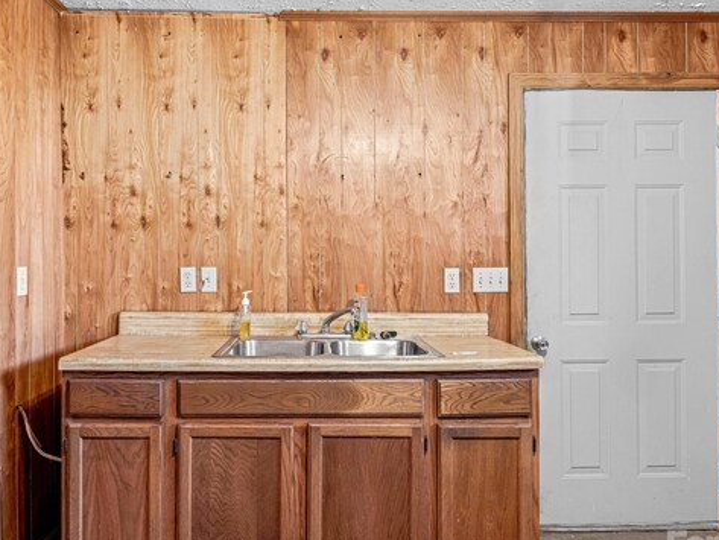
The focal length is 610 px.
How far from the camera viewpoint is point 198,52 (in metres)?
2.72

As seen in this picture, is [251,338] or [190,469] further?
[251,338]

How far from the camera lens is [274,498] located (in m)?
2.12

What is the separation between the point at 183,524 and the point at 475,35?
2354 millimetres

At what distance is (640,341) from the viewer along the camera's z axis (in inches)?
112

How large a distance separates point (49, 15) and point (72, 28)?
121mm

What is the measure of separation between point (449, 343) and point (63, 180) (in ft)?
6.07

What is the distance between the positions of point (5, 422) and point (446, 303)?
6.05ft

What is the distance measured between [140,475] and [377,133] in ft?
5.65

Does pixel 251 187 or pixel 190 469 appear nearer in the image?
pixel 190 469

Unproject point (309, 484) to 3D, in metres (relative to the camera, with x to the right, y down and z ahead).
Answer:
(-0.17, 0.74, 2.12)

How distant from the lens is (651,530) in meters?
2.83

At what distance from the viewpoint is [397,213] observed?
2.80m

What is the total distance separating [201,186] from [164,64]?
0.57 m

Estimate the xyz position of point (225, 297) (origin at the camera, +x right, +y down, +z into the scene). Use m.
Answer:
(-0.61, 0.12, 2.76)

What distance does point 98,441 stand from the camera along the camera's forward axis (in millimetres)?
2084

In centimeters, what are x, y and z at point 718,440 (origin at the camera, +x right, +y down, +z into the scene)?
(162, 77, 285)

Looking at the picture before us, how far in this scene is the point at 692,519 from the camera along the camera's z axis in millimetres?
2839

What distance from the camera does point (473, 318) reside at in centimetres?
279

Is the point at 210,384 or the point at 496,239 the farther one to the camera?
the point at 496,239

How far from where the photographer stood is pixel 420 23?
277cm
